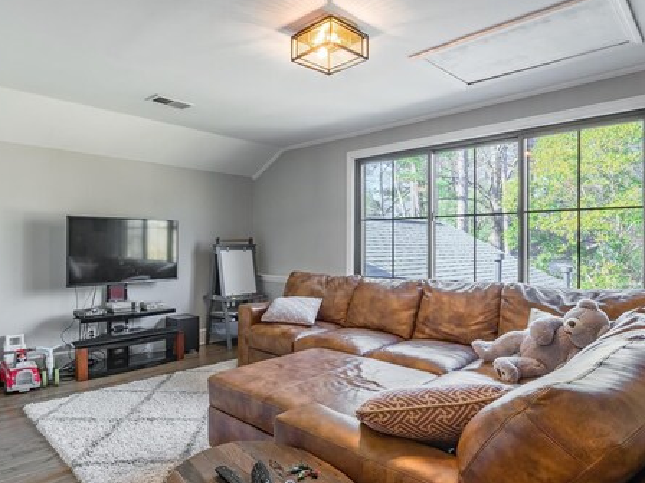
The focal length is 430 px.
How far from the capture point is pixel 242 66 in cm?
300

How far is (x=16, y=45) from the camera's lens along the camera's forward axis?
8.53ft

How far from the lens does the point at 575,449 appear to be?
87 cm

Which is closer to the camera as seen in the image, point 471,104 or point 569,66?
point 569,66

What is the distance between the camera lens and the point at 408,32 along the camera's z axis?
8.43ft

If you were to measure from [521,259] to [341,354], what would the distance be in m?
1.79

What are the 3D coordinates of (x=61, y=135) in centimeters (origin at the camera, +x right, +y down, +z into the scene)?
(-249, -100, 406)

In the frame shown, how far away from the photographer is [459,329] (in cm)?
332

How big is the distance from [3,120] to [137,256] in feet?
5.54

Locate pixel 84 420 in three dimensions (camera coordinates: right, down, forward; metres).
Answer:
(-1.65, 1.24, 2.87)

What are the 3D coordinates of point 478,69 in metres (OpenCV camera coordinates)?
(1.07, -1.18, 3.11)

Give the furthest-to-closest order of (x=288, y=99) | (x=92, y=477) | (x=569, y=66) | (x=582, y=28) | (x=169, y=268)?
1. (x=169, y=268)
2. (x=288, y=99)
3. (x=569, y=66)
4. (x=582, y=28)
5. (x=92, y=477)

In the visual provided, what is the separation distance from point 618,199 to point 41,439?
4293 millimetres

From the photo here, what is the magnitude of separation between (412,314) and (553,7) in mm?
2261

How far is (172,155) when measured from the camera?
195 inches

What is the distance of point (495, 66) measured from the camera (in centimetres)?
306

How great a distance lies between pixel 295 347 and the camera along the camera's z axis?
346 centimetres

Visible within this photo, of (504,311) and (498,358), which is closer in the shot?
(498,358)

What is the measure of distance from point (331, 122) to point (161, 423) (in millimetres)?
3120

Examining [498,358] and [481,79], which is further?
[481,79]

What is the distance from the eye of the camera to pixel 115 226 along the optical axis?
14.4ft

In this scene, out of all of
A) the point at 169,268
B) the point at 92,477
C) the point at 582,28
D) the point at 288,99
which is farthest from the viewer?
the point at 169,268

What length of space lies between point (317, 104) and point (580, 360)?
309cm
